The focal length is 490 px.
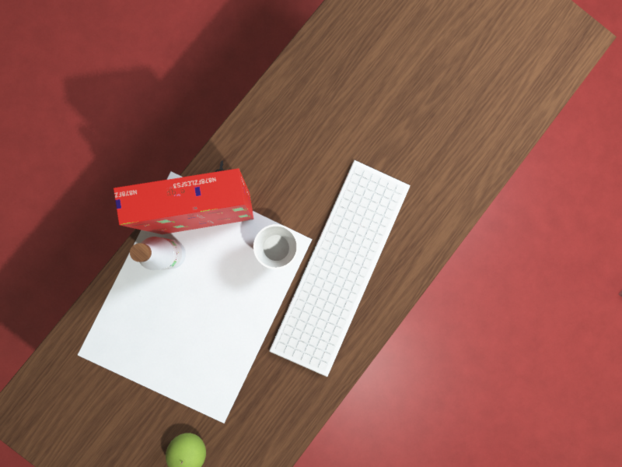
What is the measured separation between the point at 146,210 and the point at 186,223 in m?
0.147

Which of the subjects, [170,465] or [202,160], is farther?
[202,160]

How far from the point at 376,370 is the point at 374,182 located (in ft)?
3.015

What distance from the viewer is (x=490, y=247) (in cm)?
178.3

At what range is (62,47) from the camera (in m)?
1.724

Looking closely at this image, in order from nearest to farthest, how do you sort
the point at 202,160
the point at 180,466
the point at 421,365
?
the point at 180,466
the point at 202,160
the point at 421,365

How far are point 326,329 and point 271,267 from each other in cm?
18.6

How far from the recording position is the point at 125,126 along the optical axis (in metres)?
1.723

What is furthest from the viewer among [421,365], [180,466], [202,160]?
[421,365]

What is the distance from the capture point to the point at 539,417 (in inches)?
69.31

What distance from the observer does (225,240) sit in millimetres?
1022

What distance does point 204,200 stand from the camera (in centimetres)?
75.0

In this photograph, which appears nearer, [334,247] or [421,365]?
[334,247]

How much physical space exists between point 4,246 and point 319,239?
124.5cm

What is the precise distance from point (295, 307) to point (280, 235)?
151 mm

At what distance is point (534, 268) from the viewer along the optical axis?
5.871 ft

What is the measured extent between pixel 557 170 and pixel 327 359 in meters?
1.288

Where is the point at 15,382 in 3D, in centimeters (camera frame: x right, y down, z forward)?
(-59.0, 29.7, 98.0)

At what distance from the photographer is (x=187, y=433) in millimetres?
965

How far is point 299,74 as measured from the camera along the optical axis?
1052 mm

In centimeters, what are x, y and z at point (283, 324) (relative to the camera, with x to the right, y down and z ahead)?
(-5.6, 18.7, 100.7)

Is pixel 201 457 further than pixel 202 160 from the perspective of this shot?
No

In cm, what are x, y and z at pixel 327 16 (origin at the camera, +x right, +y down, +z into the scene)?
(3.6, -46.8, 106.3)
